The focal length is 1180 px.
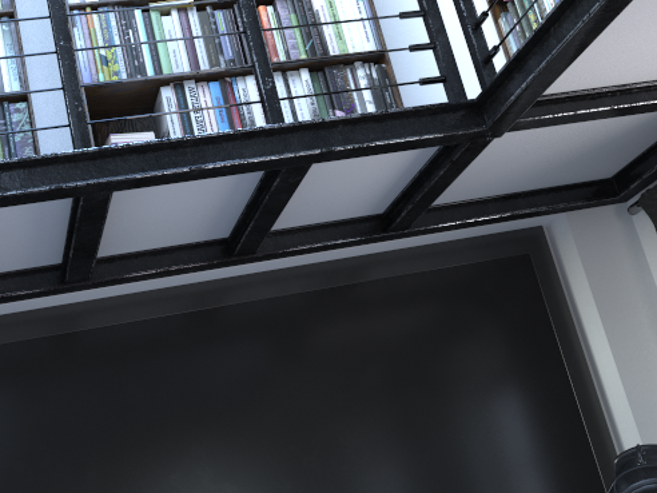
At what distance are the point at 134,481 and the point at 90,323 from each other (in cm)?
51

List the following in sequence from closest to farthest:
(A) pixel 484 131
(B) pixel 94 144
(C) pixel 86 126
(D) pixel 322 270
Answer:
1. (C) pixel 86 126
2. (A) pixel 484 131
3. (B) pixel 94 144
4. (D) pixel 322 270

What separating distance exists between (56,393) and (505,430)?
1.48 metres

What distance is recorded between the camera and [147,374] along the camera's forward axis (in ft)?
12.5

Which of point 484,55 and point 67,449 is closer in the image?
point 484,55

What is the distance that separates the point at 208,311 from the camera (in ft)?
12.9

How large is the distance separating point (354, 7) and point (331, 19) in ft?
0.32

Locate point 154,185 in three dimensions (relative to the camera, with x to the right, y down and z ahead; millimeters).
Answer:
(-437, -154, 2952)

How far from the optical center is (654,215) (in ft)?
13.2

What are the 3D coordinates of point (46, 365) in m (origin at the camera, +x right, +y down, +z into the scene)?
(-0.89, 0.37, 3.73)

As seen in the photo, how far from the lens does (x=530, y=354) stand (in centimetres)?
417

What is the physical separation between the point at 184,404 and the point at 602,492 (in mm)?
1424

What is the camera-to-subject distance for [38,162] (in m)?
2.84

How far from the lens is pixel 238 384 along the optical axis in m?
3.88

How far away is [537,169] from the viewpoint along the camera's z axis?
3.93 metres

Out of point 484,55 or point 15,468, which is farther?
point 15,468

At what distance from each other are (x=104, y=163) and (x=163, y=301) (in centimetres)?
107

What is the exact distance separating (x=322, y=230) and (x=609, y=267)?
3.45ft

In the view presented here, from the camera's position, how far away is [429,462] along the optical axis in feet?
13.0

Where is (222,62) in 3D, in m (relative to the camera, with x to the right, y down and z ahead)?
(-0.34, -0.60, 3.79)

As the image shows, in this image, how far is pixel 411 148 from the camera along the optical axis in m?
3.17

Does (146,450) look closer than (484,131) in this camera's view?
No

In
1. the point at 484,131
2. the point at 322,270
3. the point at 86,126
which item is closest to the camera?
the point at 86,126
